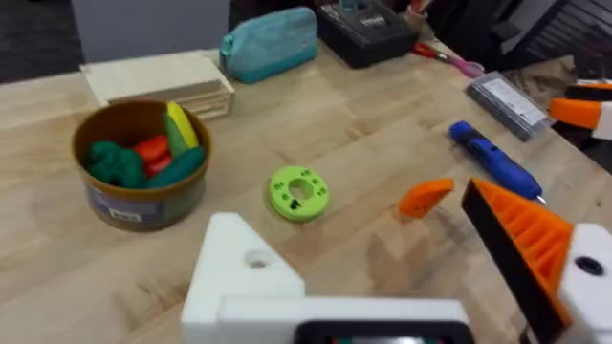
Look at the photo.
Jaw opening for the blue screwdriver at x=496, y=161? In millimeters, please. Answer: 47
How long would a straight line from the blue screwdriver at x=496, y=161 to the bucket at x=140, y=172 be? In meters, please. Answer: 0.611
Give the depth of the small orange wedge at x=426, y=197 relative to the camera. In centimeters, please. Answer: 51.4
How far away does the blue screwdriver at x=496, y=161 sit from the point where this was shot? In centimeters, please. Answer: 65.8
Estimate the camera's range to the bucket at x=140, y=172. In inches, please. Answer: 15.0
